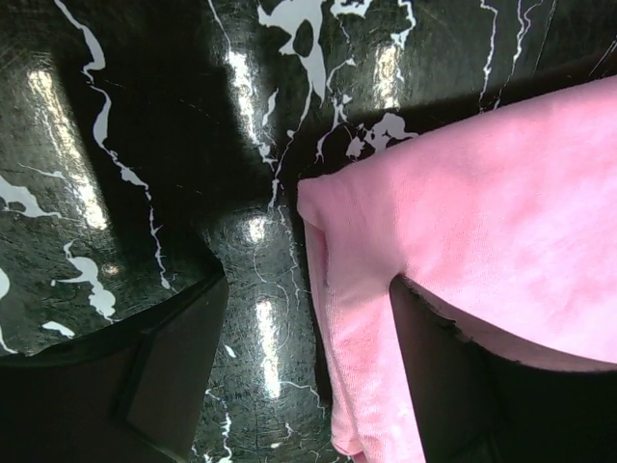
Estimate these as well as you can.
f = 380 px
Is the spot at pixel 494,208 less than 0.3 m away from where the picture was taken?
A) No
B) Yes
B)
Please estimate how far the spot at pixel 572,24 lies from the spot at pixel 588,285.
A) 0.22 m
B) 0.42 m
C) 0.12 m
C)
what is distance of the spot at pixel 254,397 to the camera
A) 0.32 m
B) 0.12 m
C) 0.20 m
C)
Which is more close to camera, the spot at pixel 572,24 or the spot at pixel 234,83?
A) the spot at pixel 234,83
B) the spot at pixel 572,24
A)
Please identify which of the spot at pixel 516,164 and the spot at pixel 588,285 is nearest the camera.
A) the spot at pixel 588,285
B) the spot at pixel 516,164
B)
